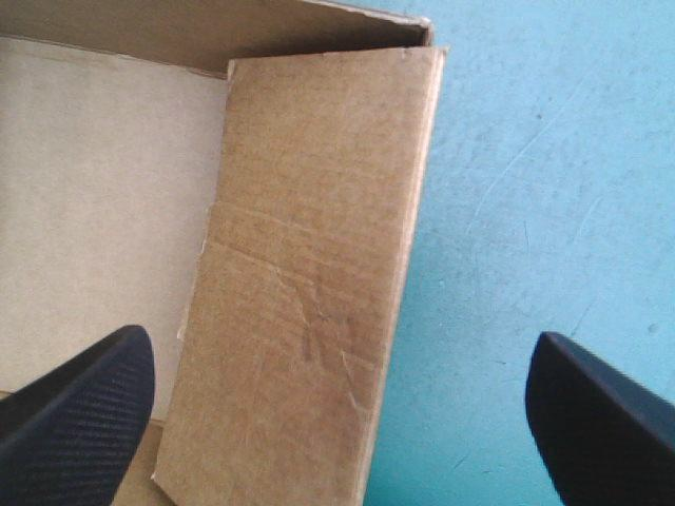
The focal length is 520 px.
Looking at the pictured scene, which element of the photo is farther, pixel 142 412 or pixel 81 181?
pixel 81 181

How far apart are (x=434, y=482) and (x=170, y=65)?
246 mm

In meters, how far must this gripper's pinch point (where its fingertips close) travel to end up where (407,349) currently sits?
0.147

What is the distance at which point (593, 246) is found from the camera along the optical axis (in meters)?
0.256

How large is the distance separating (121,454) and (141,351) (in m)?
0.021

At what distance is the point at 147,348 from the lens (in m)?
0.118

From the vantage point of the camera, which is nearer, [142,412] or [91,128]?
[142,412]

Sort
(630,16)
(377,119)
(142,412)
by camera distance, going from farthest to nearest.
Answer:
(630,16), (377,119), (142,412)

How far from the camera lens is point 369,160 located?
0.144 m

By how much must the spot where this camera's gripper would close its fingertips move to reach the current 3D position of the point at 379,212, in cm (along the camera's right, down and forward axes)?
(1.0, -3.7, 1.8)

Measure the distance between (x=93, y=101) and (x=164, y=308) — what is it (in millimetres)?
108

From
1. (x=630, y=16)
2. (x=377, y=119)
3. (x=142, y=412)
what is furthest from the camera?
(x=630, y=16)

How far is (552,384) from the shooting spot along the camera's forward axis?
0.110 meters

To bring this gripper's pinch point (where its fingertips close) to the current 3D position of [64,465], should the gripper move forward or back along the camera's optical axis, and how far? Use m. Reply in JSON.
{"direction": "back", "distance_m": 0.036}

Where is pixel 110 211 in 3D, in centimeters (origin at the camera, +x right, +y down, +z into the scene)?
(-11.3, -0.9, 26.3)

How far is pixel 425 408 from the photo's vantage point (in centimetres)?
26.4

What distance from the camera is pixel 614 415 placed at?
8.9 centimetres

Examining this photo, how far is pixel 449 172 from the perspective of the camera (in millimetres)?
257

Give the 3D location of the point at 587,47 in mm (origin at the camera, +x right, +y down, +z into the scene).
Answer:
(120, -86, 251)

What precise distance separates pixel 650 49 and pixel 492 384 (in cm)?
17.9

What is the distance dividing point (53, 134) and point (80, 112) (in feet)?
0.059

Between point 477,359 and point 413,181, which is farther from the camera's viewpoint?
point 477,359

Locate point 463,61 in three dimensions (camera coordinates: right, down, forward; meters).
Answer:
(0.062, -0.081, 0.254)

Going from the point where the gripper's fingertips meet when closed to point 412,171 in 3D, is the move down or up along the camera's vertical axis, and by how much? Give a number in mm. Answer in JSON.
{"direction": "up", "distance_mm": 47}

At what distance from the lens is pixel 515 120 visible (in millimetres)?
255

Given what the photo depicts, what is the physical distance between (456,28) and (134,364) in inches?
8.44

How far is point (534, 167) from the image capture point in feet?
0.838
